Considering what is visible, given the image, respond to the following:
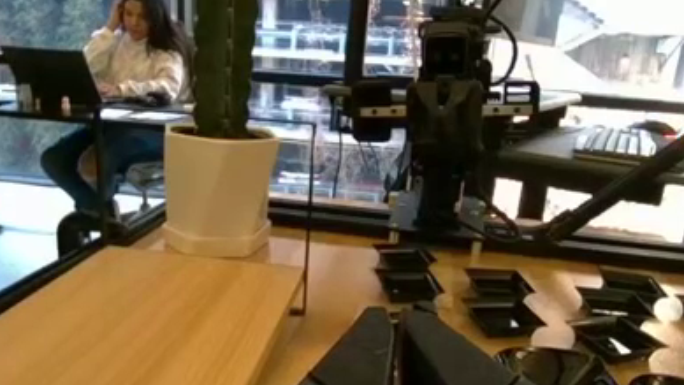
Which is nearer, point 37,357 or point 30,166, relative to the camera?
point 37,357

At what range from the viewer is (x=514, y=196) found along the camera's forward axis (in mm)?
1215

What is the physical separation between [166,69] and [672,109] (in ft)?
8.570

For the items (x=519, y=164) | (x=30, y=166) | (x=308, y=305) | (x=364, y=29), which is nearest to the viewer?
(x=308, y=305)

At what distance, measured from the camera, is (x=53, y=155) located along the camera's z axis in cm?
237.8

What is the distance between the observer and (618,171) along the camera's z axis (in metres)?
1.025

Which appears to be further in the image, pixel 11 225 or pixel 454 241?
pixel 11 225

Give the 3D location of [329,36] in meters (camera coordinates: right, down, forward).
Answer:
(-0.071, -0.865, 3.237)

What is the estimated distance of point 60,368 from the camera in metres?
0.363

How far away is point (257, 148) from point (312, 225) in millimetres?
183

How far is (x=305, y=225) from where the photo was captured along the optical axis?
31.03 inches

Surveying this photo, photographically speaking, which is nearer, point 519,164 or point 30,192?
point 519,164

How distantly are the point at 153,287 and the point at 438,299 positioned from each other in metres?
0.287

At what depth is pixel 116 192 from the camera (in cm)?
248.0

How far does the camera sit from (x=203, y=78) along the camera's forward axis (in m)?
0.641

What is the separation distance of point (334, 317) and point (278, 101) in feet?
9.398

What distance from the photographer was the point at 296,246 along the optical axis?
0.718 m

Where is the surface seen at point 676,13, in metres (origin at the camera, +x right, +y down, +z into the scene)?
(1.723, -0.921, 3.025)

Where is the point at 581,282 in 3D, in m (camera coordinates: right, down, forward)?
(0.285, 0.108, 0.678)

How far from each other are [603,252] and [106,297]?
0.602m

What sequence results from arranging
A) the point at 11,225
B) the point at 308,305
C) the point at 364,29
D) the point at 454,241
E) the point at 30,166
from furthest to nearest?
the point at 30,166 > the point at 11,225 > the point at 364,29 > the point at 454,241 > the point at 308,305

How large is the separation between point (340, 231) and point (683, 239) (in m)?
0.487

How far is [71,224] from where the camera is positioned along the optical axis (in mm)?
663
